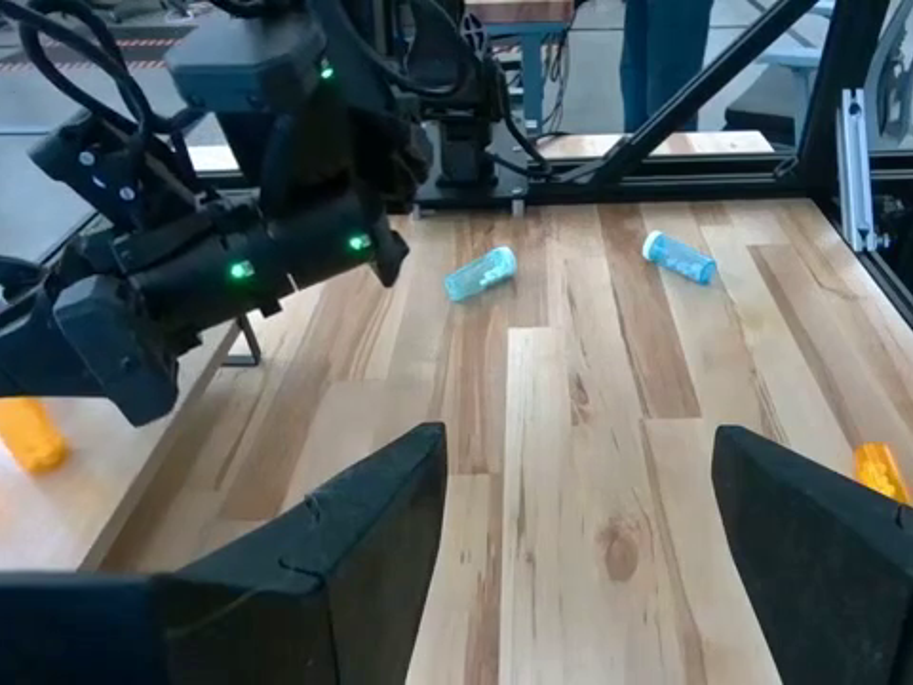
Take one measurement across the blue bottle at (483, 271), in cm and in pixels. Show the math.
True size ≈ 6.4 cm
Opposite edges: (446, 290), (514, 256)
Apparent size = √((514 − 446)² + (290 − 256)²) = 76 px
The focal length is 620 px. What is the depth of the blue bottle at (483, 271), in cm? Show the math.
Distance from the camera = focal length × true size / apparent size = 620 × 6.4 / 76 = 52.2 cm
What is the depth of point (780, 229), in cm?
59.6
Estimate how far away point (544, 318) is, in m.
0.497
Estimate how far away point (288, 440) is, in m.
0.405
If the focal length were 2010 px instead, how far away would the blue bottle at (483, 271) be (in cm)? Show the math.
Distance from the camera = focal length × true size / apparent size = 2010 × 6.4 / 76 = 169.3 cm
